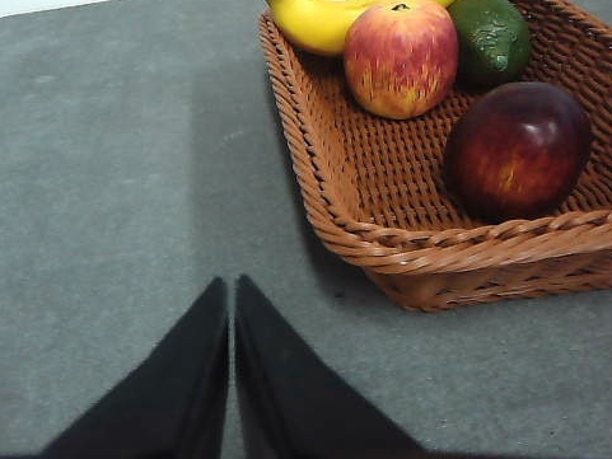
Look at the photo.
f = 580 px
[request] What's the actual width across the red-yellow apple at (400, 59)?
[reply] Approximately 6.7 cm.
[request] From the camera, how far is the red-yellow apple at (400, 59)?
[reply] Approximately 34.1 cm.
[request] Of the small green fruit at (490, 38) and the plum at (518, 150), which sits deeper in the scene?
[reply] The small green fruit.
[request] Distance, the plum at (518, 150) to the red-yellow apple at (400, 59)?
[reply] Approximately 10.5 cm.
